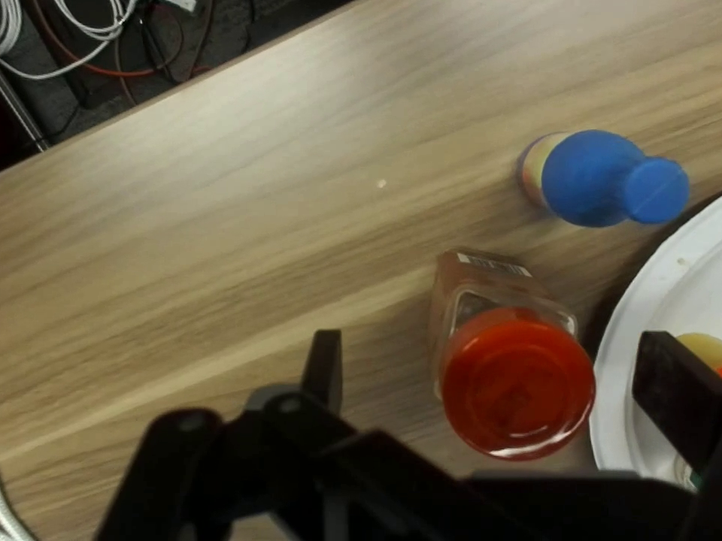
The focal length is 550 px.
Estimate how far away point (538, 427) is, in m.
0.159
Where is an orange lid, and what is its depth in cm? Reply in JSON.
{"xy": [520, 376], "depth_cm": 15.6}
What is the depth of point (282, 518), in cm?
11.4
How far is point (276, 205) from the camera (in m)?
0.256
